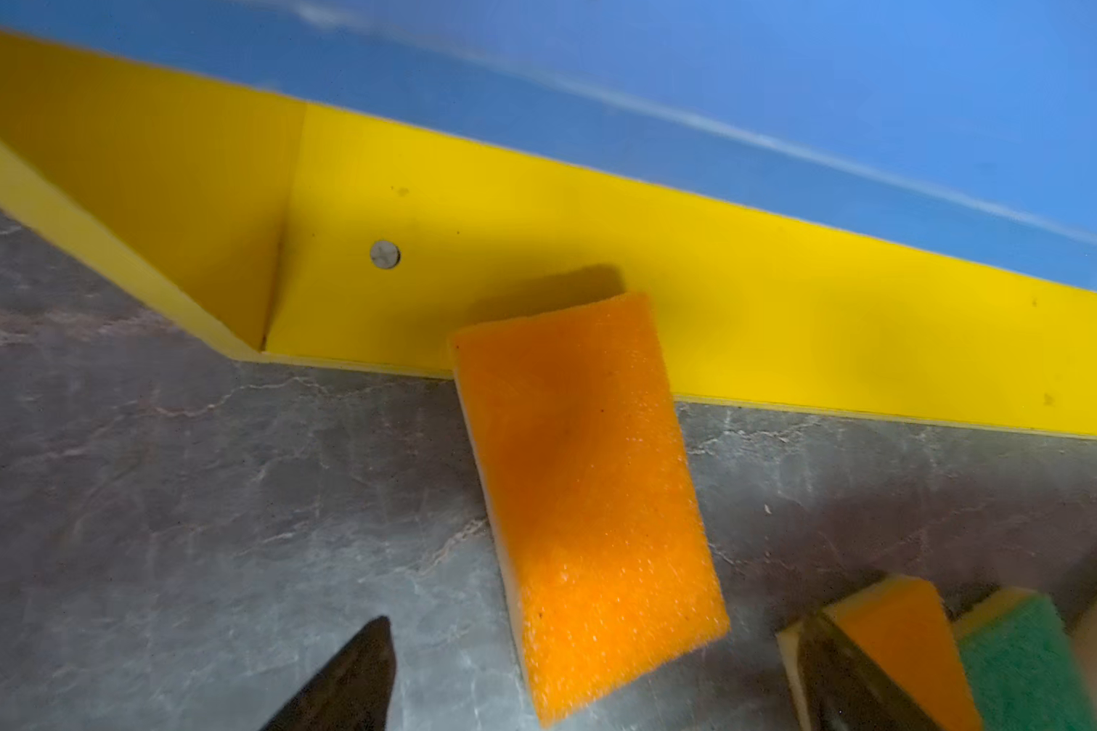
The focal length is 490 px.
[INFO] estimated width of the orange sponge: 7 centimetres.
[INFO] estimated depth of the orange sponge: 16 centimetres.
